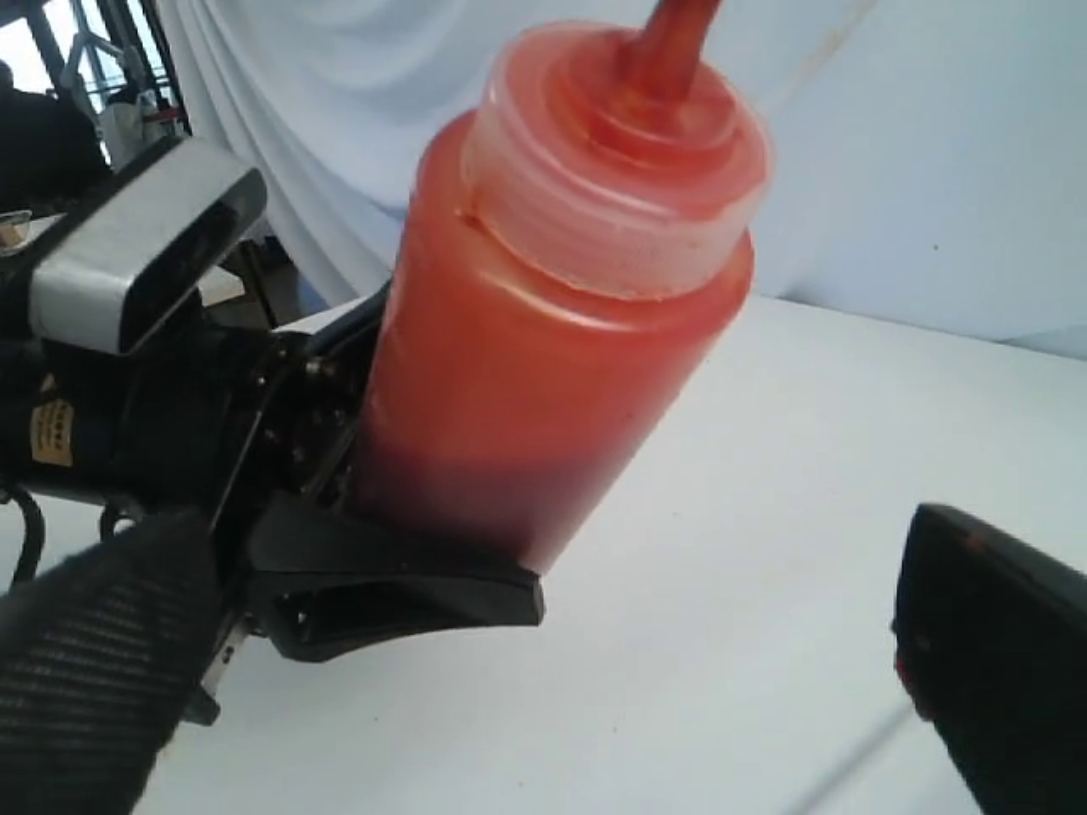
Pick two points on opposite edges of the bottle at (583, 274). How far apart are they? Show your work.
Physical size: about 5.7 cm
Edges: (405, 232), (735, 311)
Apparent size = sqrt((735 - 405)^2 + (311 - 232)^2) = 339 px
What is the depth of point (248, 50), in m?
1.257
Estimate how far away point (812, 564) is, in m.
0.401
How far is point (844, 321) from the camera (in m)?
0.628
